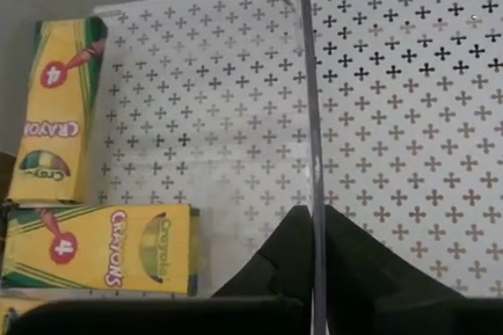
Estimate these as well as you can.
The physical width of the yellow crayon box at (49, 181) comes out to 3.3 cm.
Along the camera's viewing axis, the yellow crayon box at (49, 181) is 18.1 cm out.
